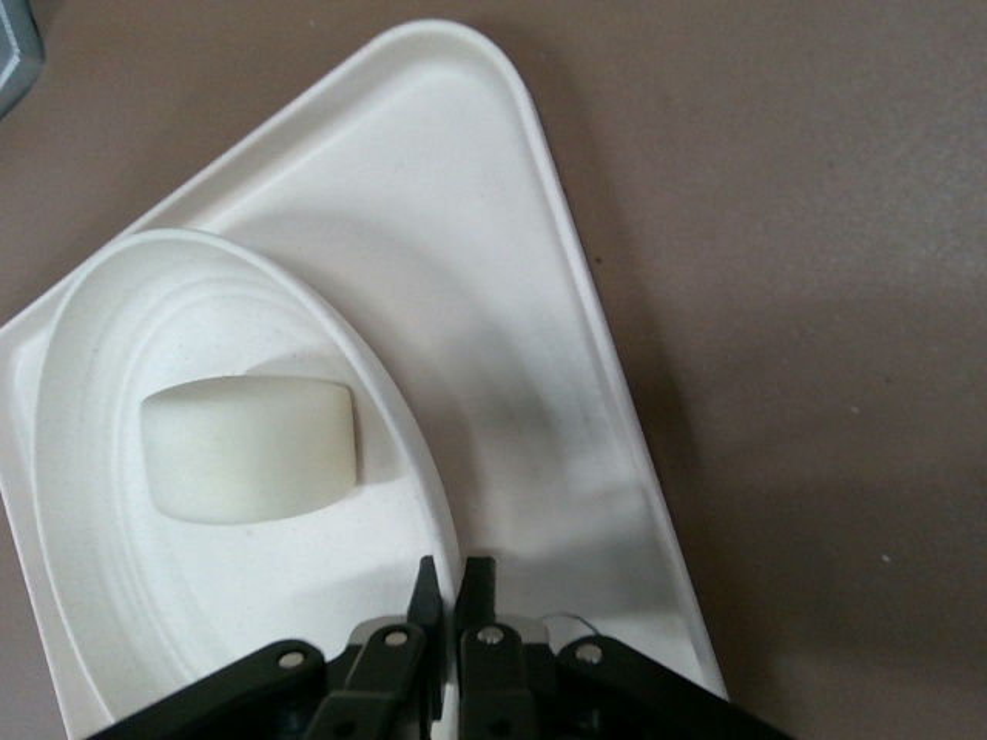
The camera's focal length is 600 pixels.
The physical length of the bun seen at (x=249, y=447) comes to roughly 5.7 cm.
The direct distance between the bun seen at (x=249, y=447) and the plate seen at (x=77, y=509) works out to 13.4 cm.
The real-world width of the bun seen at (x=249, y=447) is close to 4.0 cm.
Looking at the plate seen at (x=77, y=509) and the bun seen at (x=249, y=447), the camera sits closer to the bun.
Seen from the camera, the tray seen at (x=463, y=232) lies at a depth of 16.1 cm.
